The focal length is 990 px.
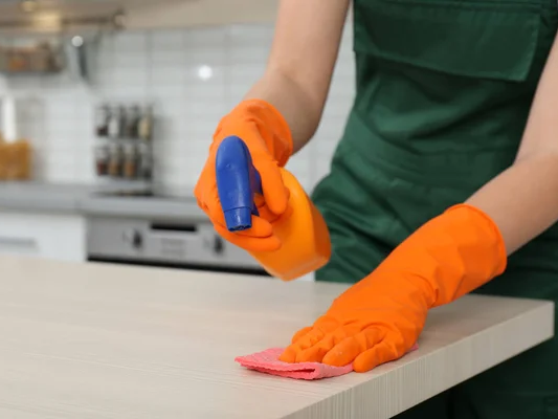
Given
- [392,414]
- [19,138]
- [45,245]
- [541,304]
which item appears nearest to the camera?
[392,414]

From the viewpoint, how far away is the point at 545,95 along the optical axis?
113 centimetres

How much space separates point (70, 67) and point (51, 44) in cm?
11

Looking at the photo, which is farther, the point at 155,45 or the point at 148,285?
the point at 155,45

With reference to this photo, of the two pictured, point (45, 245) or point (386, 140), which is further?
point (45, 245)

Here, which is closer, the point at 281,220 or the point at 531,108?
the point at 281,220

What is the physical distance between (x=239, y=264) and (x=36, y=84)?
4.30 feet

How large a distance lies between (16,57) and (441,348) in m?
2.73

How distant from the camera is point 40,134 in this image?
343 cm

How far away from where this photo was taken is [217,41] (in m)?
3.07

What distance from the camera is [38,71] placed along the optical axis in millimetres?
3321

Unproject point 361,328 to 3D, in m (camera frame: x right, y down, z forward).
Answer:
(0.07, 0.11, 0.89)

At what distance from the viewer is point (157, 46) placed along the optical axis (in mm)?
3195

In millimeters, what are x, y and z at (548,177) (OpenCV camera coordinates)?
(293, -35, 1081)

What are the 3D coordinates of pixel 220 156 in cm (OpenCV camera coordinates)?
(-5, -5, 90)

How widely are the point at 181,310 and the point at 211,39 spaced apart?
2123 millimetres

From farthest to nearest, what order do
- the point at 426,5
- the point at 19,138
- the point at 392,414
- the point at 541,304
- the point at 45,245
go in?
the point at 19,138 → the point at 45,245 → the point at 426,5 → the point at 541,304 → the point at 392,414

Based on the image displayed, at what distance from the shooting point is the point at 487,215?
1.03 m

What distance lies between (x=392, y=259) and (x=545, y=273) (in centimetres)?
37

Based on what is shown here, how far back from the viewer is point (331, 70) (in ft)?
4.41

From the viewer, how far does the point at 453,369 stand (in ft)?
2.98

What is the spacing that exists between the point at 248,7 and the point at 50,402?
237 cm

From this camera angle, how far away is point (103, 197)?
2678 millimetres
